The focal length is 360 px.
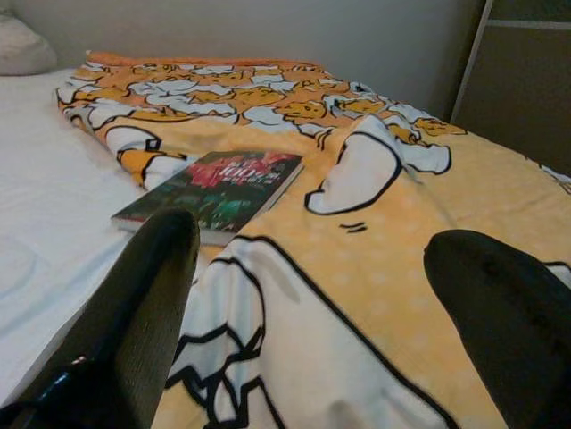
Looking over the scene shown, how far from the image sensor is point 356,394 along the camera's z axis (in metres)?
0.20

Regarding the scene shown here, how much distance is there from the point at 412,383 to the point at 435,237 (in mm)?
139

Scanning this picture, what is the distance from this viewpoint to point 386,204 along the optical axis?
1.061 ft

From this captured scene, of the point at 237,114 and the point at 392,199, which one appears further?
the point at 237,114

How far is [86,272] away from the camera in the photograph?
31.1 centimetres

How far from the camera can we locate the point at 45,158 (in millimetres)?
513

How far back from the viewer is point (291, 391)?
20.4cm

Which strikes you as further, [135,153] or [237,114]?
[237,114]

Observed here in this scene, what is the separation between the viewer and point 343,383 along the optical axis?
0.20m

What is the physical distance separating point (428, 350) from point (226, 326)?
0.13m

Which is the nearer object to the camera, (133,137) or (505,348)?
(505,348)

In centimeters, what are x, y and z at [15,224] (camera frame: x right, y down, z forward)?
(-27.5, 1.6, 36.6)

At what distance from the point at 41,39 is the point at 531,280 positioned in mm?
1258

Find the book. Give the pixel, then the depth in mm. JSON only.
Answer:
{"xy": [215, 183], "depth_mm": 411}

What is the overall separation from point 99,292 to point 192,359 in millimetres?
181

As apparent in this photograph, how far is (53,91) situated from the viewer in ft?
2.75

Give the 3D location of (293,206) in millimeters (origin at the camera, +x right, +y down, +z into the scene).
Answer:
(8, -3, 334)

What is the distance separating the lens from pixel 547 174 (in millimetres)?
521
